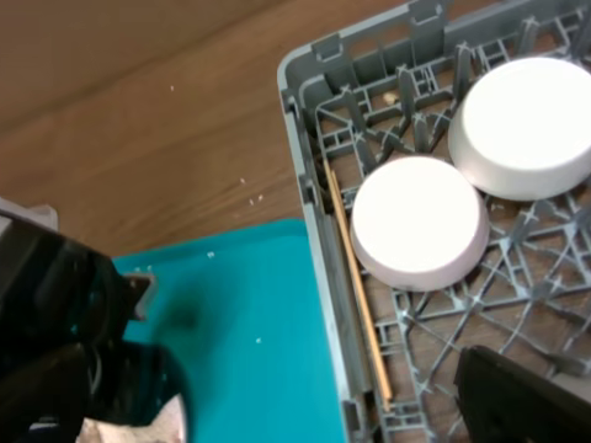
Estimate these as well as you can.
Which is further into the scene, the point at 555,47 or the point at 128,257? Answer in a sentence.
The point at 128,257, it's more distant.
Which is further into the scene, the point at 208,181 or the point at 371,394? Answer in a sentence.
The point at 208,181, it's more distant.
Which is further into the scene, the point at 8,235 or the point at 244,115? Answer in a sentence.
The point at 244,115, it's more distant.
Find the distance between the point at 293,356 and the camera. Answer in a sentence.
The point at 293,356 sits about 41.7 centimeters away.
